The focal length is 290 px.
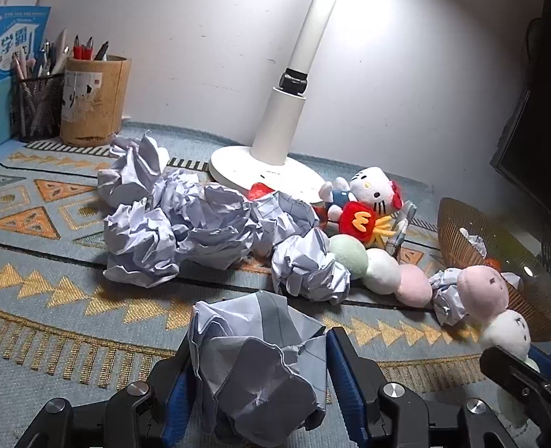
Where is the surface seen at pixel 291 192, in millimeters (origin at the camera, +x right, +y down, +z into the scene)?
(18, -36, 335)

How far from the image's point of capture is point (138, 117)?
40.2 cm

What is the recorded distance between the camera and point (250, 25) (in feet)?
1.158

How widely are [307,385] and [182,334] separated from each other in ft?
0.332

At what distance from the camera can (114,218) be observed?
0.556 ft

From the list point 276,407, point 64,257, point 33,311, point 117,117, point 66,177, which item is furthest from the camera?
point 117,117

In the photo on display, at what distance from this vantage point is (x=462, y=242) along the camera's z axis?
26.4 centimetres

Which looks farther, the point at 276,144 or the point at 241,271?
the point at 276,144

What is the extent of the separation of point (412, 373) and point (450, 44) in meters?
0.525

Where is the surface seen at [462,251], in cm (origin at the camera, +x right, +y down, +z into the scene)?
(20.1, 2.3, 26.5)

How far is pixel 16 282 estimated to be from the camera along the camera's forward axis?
0.445ft

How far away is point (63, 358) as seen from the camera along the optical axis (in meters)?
0.114

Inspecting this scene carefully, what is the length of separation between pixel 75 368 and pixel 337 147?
0.464 m

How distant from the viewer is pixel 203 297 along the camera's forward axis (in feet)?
0.618

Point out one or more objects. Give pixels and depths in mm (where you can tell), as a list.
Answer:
- crumpled paper ball [258, 369]: 82 mm
- white cat plush [367, 193]: 283 mm
- red plush [360, 222]: 271 mm
- patterned mat [7, 321]
- white lamp [268, 165]: 384 mm

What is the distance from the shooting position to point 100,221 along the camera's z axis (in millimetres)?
216

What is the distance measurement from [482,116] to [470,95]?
57mm

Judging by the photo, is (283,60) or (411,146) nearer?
(283,60)
